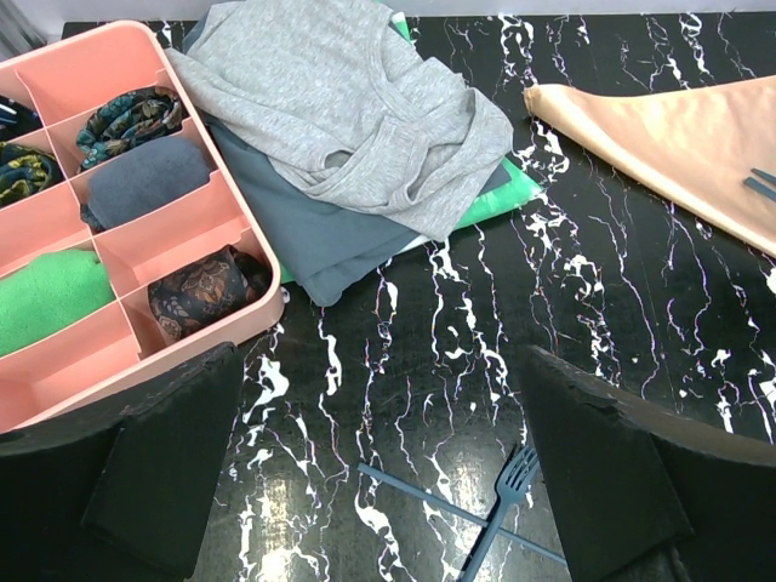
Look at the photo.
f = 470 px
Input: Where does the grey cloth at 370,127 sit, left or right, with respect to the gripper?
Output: left
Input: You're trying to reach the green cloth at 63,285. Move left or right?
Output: left
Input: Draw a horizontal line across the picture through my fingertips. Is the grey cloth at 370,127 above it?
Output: yes
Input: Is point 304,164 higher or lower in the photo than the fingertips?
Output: higher
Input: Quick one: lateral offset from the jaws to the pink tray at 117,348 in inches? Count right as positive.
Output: -9.2
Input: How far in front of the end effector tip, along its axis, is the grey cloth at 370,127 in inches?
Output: 12.2
